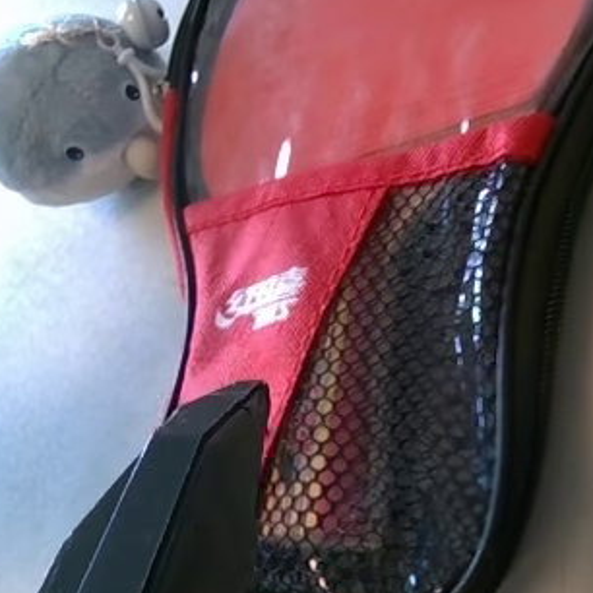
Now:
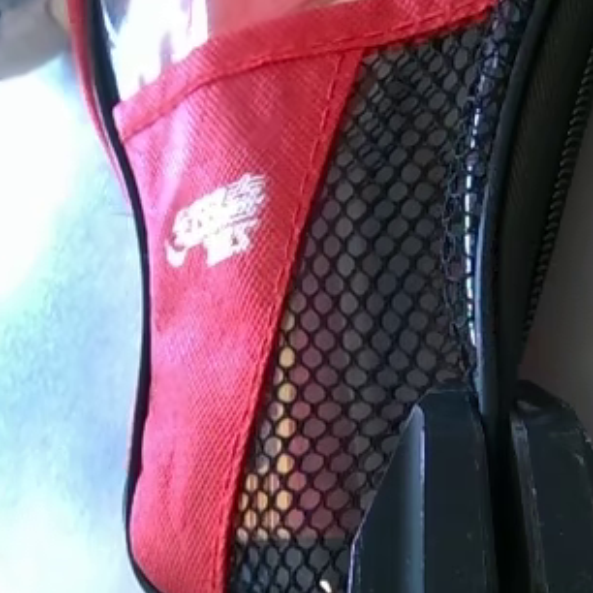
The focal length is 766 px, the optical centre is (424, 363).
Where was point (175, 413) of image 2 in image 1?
hidden
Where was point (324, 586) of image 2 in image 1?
out of view
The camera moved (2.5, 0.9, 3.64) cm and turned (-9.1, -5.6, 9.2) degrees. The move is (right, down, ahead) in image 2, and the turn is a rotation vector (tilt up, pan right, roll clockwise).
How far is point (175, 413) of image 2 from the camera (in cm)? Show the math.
In image 1: hidden, so can't triangulate
Depth: about 16.7 cm
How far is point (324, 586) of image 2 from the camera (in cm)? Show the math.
In image 1: out of view, so can't triangulate
Depth: about 13.4 cm
